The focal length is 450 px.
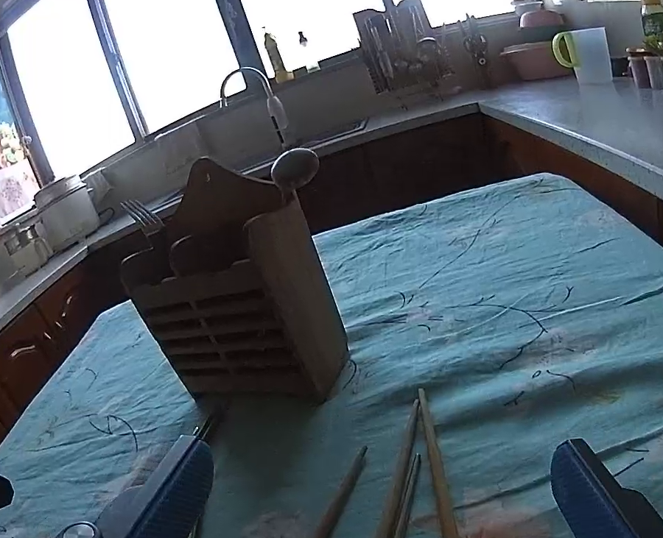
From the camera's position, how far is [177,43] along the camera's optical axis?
187.5 cm

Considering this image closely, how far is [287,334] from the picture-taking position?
0.966 feet

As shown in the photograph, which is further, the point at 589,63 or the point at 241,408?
the point at 589,63

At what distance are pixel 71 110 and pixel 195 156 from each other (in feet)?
2.921

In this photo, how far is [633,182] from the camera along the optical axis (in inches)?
15.70

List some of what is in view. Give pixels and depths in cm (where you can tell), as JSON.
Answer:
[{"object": "spoon", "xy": [294, 168], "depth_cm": 31.5}, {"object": "fork", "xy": [143, 216]}]

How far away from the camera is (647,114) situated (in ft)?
1.800

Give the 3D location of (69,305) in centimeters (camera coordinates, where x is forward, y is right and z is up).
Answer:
(134.4, -88.6, -10.1)

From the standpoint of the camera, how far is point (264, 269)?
0.280m

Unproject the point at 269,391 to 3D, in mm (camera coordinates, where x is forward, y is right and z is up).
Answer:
(331, -47, -91)

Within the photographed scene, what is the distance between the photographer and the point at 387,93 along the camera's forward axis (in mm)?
1583

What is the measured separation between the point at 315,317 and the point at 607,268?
24.0 centimetres

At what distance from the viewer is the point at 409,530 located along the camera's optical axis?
191 millimetres

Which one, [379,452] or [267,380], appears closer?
[379,452]

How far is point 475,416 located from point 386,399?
64mm

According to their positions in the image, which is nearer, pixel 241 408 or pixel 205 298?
pixel 205 298

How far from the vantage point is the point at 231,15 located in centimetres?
179.1

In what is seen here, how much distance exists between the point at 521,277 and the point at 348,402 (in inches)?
7.25
